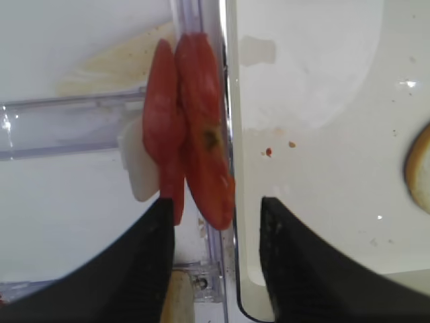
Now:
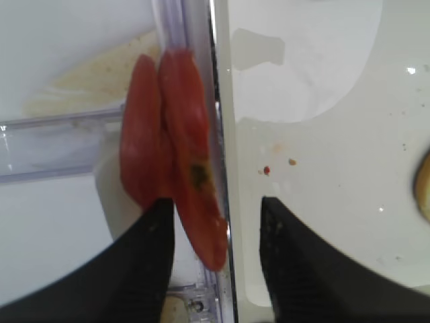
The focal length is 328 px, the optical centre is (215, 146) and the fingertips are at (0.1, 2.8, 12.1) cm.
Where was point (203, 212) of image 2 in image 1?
[213, 172]
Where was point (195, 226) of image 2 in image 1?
[205, 188]
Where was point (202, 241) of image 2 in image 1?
[211, 202]
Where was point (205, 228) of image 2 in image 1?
[215, 187]
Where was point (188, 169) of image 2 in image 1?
[200, 135]
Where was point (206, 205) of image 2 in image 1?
[216, 166]
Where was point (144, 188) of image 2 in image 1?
[163, 150]
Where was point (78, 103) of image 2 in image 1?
[101, 85]
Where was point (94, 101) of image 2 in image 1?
[115, 83]
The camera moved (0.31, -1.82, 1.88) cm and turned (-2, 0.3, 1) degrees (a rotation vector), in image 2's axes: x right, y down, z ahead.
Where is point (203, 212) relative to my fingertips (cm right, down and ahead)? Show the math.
In image 1: (213, 172)
Lens distortion: small
With the camera's turn undone = (213, 172) rotated by (2, -0.3, -1) degrees = (212, 161)
Parallax in y = 161 - 212 = -51 px
Pixels from centre = 161 - 146 = 15 px
Depth = (focal length × move down - pixels from centre × move ahead) / parallax = (328 × (-1.82) - 15 × 1.88) / (-51) = (-596.96 - 28.2) / (-51) = -625.16 / (-51) = 12.3 cm
Right of the camera = (x - centre x) × depth / focal length = (203 - 215) × 12.3 / 328 = -0.5 cm
Down from the camera = (y - centre y) × depth / focal length = (212 - 146) × 12.3 / 328 = 2.5 cm
Offset = (right, down, depth) - fingertips = (-0.5, 2.5, 12.3) - (0.1, 2.8, 12.1) = (-0.6, -0.3, 0.2) cm
If I closed now, would that point be between the fingertips? yes
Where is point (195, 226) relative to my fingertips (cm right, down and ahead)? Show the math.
In image 1: (205, 188)
Lens distortion: small
With the camera's turn undone = (205, 188) rotated by (2, -0.3, -1) degrees = (204, 177)
Parallax in y = 177 - 226 = -49 px
Pixels from centre = 177 - 146 = 31 px
Depth = (focal length × move down - pixels from centre × move ahead) / parallax = (328 × (-1.82) - 31 × 1.88) / (-49) = (-596.96 - 58.28) / (-49) = -655.24 / (-49) = 13.4 cm
Right of the camera = (x - centre x) × depth / focal length = (195 - 215) × 13.4 / 328 = -0.8 cm
Down from the camera = (y - centre y) × depth / focal length = (226 - 146) × 13.4 / 328 = 3.3 cm
Offset = (right, down, depth) - fingertips = (-0.8, 3.3, 13.4) - (0.1, 2.8, 12.1) = (-0.9, 0.5, 1.3) cm
If I closed now, would that point be between the fingertips? maybe
